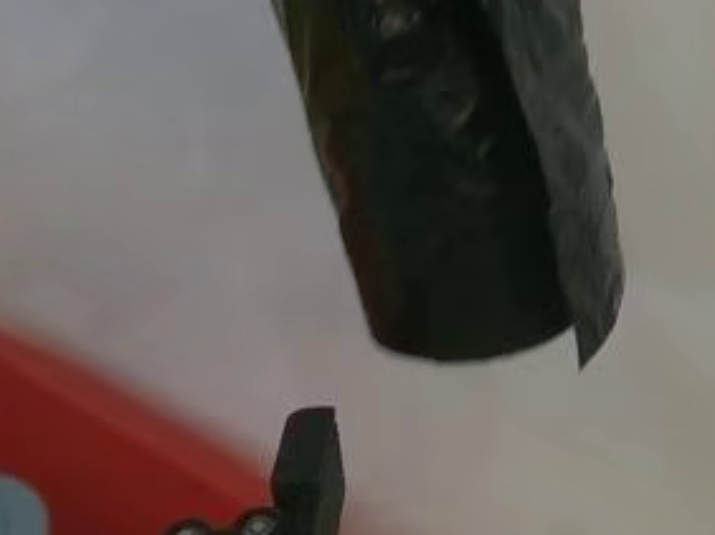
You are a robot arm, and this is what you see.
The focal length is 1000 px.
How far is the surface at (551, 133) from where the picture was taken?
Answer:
14 centimeters
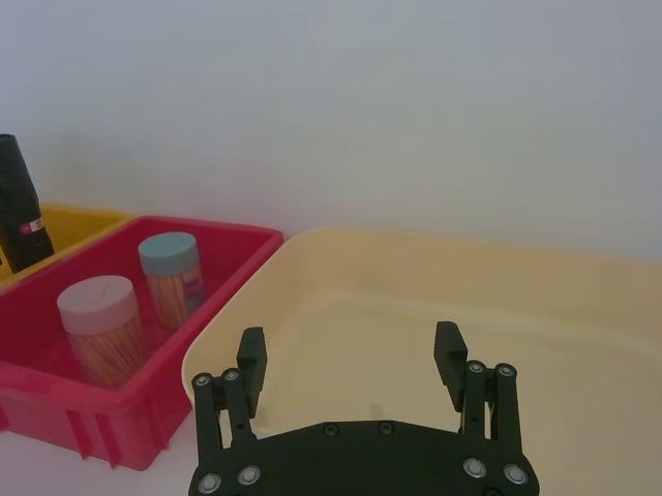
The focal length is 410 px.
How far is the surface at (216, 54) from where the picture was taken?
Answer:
37 centimeters
